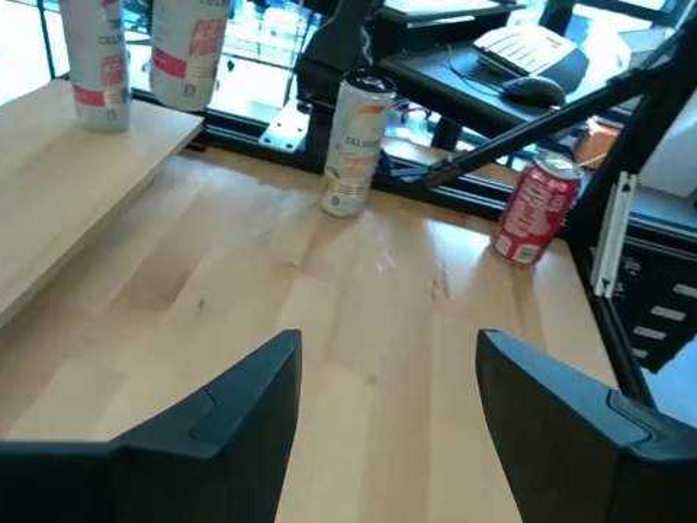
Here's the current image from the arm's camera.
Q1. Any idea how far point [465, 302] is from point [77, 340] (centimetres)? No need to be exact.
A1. ~36 cm.

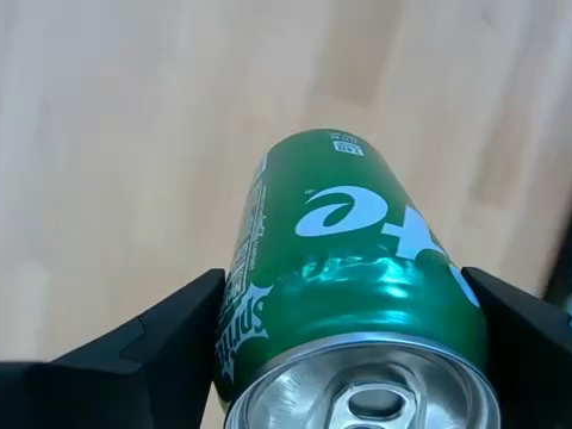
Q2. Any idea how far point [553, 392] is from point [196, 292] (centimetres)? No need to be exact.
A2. ~7 cm.

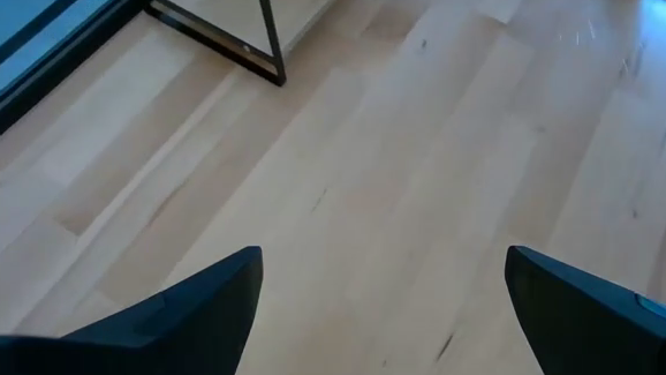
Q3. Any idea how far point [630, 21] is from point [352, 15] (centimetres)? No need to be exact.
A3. ~34 cm.

